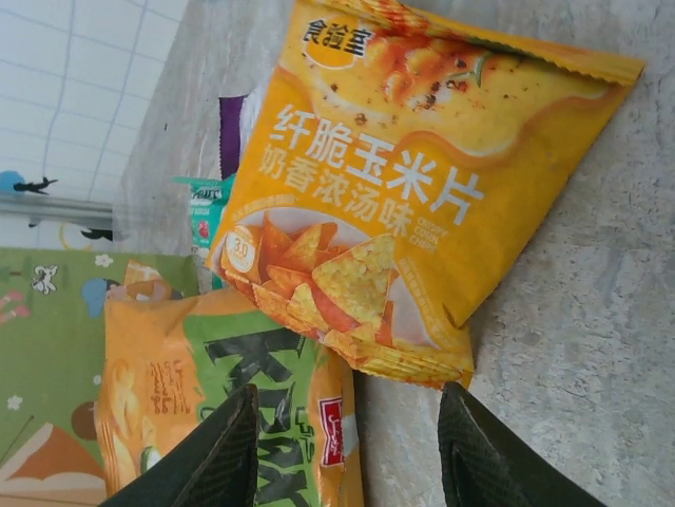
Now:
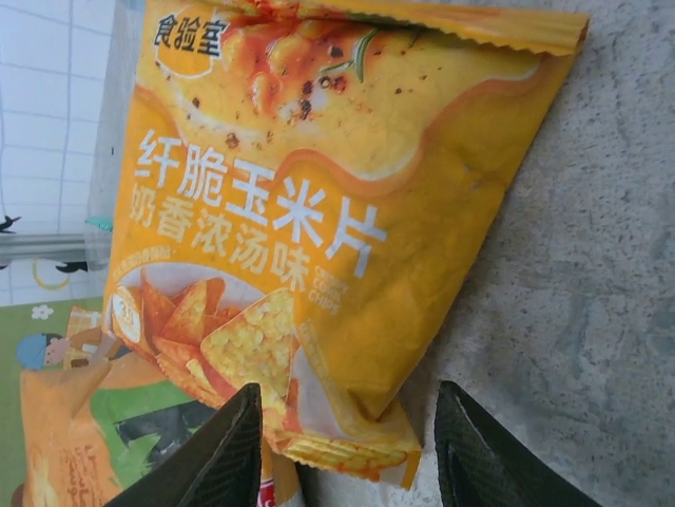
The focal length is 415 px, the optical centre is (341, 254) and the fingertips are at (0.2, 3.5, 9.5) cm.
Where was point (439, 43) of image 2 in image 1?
[538, 67]
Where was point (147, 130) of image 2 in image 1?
[286, 104]
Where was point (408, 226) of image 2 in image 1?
[501, 190]
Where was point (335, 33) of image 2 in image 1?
[459, 50]
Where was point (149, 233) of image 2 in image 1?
[276, 184]
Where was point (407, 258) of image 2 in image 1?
[497, 212]
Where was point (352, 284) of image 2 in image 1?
[450, 229]
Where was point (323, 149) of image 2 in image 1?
[439, 131]
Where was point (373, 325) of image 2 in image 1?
[464, 259]
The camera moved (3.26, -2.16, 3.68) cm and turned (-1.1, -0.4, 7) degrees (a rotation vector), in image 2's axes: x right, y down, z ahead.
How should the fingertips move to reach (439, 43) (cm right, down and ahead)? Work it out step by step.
Match in image 1: (538, 67)
Lens distortion: small
Without the rotation = (538, 67) rotated by (1.1, 0.4, -7) degrees = (518, 34)
Shift in x = 518 − 439 = 79 px
Pixels from centre = 518 − 341 = 177 px
Depth = (focal length × move right − pixels from centre × move ahead) / shift = (415 × 3.26 − 177 × 3.68) / 79 = (1352.9 − 651.36) / 79 = 701.54 / 79 = 8.9 cm
Right of the camera = (x − centre x) × depth / focal length = (439 − 341) × 8.9 / 415 = 2.1 cm
Down from the camera = (y − centre y) × depth / focal length = (43 − 254) × 8.9 / 415 = -4.5 cm
Offset = (right, down, depth) − fingertips = (2.1, -4.5, 8.9) − (0.2, 3.5, 9.5) = (1.9, -8.0, -0.6) cm
Would the fingertips close on that exact spot? no
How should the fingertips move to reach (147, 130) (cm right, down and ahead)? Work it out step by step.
Match in image 1: (286, 104)
Lens distortion: small
Without the rotation = (286, 104) rotated by (1.1, 0.4, -7) degrees = (270, 103)
Shift in x = 270 − 147 = 123 px
Pixels from centre = 270 − 341 = -71 px
Depth = (focal length × move right − pixels from centre × move ahead) / shift = (415 × 3.26 − (-71) × 3.68) / 123 = (1352.9 − (-261.28)) / 123 = 1614.18 / 123 = 13.1 cm
Right of the camera = (x − centre x) × depth / focal length = (147 − 341) × 13.1 / 415 = -6.1 cm
Down from the camera = (y − centre y) × depth / focal length = (130 − 254) × 13.1 / 415 = -3.9 cm
Offset = (right, down, depth) − fingertips = (-6.1, -3.9, 13.1) − (0.2, 3.5, 9.5) = (-6.3, -7.4, 3.6) cm
Would the fingertips close on that exact spot? no
